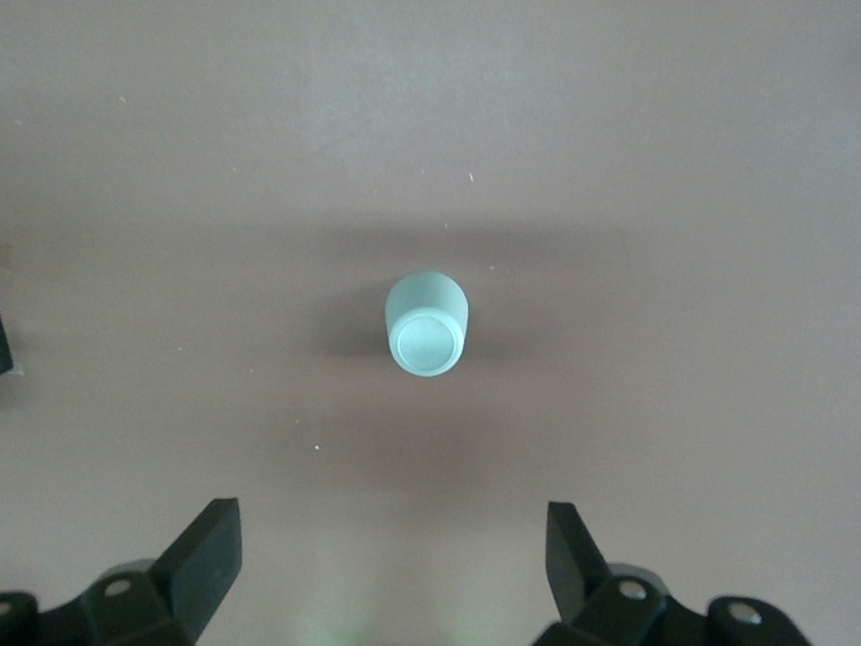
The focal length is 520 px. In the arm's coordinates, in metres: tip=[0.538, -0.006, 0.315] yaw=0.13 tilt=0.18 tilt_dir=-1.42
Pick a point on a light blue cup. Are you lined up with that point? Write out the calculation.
Light blue cup: pixel (425, 303)
Going straight down, the gripper lands at: (414, 314)
Error right in the image ≈ 0.009 m
Error up in the image ≈ 0.004 m
Image right, in the arm's axes = (cos(yaw), sin(yaw)) = (cos(0.13), sin(0.13)) = (0.992, 0.130)
Image up, in the arm's axes = (-sin(yaw), cos(yaw)) = (-0.130, 0.992)
Move = error right · image right + error up · image up = 0.009 · (0.992, 0.130) + 0.004 · (-0.130, 0.992) = (0.008, 0.005) m
Goal = tip + move = (0.538, -0.006) + (0.008, 0.005) = (0.546, -0.001) m
Distance to move = √(0.008² + 0.005²) = 0.009 m
Lined up (within 0.02 m)? 0.009 < 0.02, so yes
